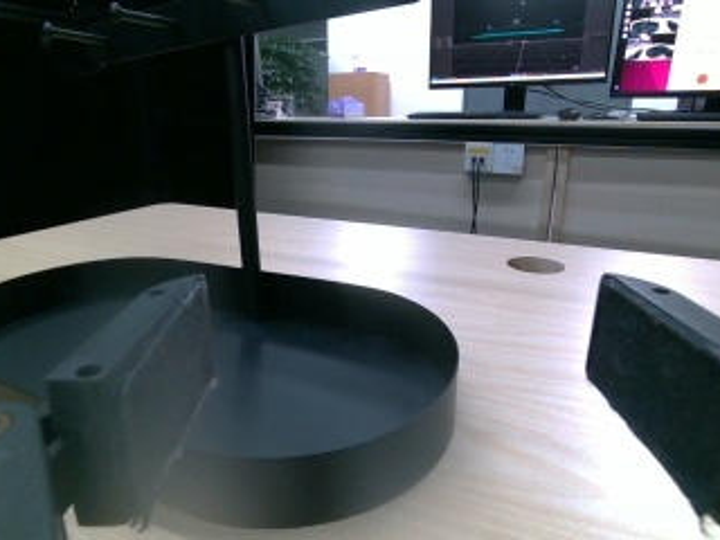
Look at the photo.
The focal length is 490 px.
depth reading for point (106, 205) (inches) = 43.3
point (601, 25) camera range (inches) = 57.8
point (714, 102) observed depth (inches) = 56.1
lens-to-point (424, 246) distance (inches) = 19.6
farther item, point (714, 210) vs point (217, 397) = point (714, 210)
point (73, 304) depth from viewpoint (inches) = 13.6
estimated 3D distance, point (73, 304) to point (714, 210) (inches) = 54.7
